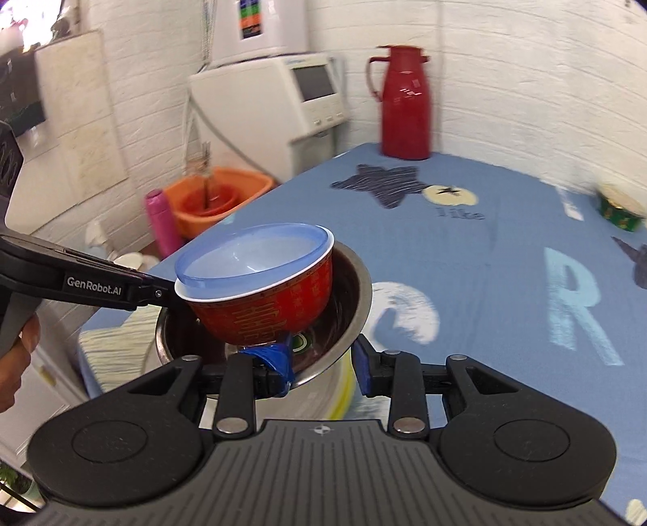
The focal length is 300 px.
**Need depth of the spot at <169, 186> from the camera. Round it.**
84 centimetres

**Need depth of the spot at <266, 134> from the camera. Round it.**
75 centimetres

**Need depth of the spot at <127, 207> from the camera. Round it.**
83 centimetres

**Need depth of the spot at <564, 363> from the camera. Round it.**
22 centimetres

**Need depth of the spot at <83, 138> from the camera. Round it.**
62 centimetres

**Need depth of the spot at <214, 40> from the camera. Round it.**
67 centimetres

**From the camera, how far is the spot at <286, 66>? Round it.**
62 centimetres

**So how far is the spot at <286, 66> from the spot at <214, 40>? Round it.**
30 centimetres

